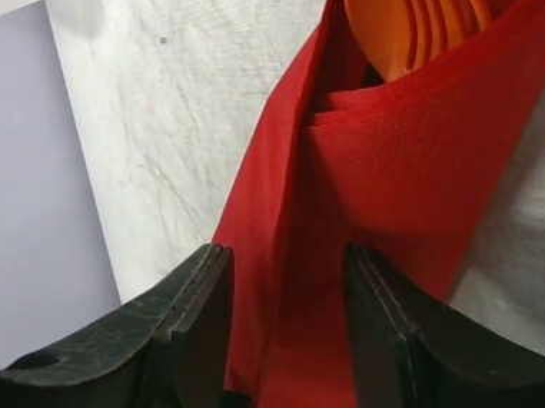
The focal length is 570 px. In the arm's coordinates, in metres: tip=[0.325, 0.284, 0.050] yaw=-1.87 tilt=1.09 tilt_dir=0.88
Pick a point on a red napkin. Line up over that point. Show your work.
Red napkin: pixel (392, 166)
Spot straight below the gripper: (277, 249)
Gap right in the picture ≈ 0.023 m
Gap up in the picture ≈ 0.032 m
Picture right, in the arm's axes = (cos(yaw), sin(yaw)) = (cos(-1.87), sin(-1.87)) = (-0.295, -0.956)
Picture up, in the arm's axes = (-sin(yaw), cos(yaw)) = (0.956, -0.295)
Move = gap right · picture right + gap up · picture up = 0.023 · (-0.295, -0.956) + 0.032 · (0.956, -0.295) = (0.024, -0.031) m
Goal = tip + move = (0.325, 0.284) + (0.024, -0.031) = (0.349, 0.253) m
Length of the move = √(0.024² + (-0.031)²) = 0.039 m
Already lined up (within 0.02 m)? 0.039 ≥ 0.02, so no
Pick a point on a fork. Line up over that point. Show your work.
Fork: pixel (414, 2)
Spot straight below the gripper: (277, 249)
Gap right in the picture ≈ 0.013 m
Gap up in the picture ≈ 0.064 m
Picture right, in the arm's axes = (cos(yaw), sin(yaw)) = (cos(-1.87), sin(-1.87)) = (-0.295, -0.956)
Picture up, in the arm's axes = (-sin(yaw), cos(yaw)) = (0.956, -0.295)
Move = gap right · picture right + gap up · picture up = 0.013 · (-0.295, -0.956) + 0.064 · (0.956, -0.295) = (0.057, -0.031) m
Goal = tip + move = (0.325, 0.284) + (0.057, -0.031) = (0.382, 0.253) m
Length of the move = √(0.057² + (-0.031)²) = 0.065 m
Already lined up (within 0.02 m)? 0.065 ≥ 0.02, so no
